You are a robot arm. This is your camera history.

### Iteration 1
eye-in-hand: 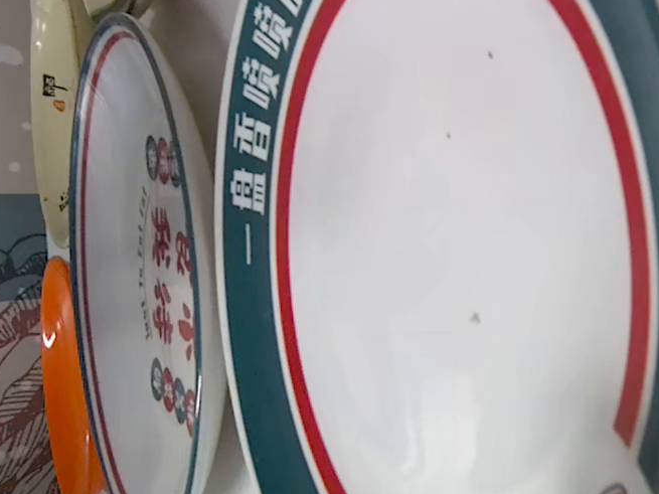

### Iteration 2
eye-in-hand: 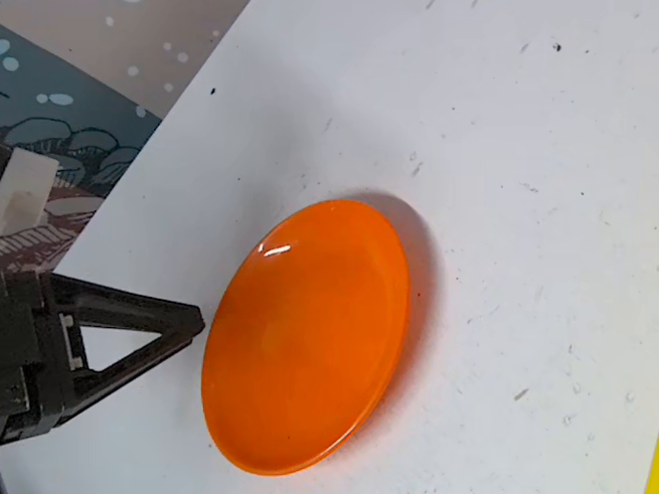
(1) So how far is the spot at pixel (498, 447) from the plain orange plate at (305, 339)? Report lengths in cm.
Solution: ~15.4 centimeters
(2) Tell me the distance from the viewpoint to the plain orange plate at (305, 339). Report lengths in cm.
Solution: ~43.7 centimeters
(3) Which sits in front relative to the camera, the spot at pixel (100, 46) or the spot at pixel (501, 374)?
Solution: the spot at pixel (501, 374)
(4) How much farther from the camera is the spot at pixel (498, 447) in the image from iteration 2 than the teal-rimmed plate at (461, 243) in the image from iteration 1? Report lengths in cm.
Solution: 17.1 centimeters
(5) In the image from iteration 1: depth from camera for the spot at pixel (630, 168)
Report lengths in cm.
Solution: ~9.5 centimeters
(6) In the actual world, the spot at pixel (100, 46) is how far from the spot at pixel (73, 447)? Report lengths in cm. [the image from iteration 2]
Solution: ~31.7 centimeters
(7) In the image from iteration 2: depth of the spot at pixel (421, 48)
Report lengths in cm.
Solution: ~46.5 centimeters
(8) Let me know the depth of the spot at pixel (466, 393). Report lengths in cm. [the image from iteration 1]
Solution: ~14.8 centimeters
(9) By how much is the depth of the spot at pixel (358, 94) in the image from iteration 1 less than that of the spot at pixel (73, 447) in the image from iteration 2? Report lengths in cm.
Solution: 37.5 centimeters
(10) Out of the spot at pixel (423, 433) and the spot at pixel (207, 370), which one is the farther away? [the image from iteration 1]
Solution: the spot at pixel (207, 370)
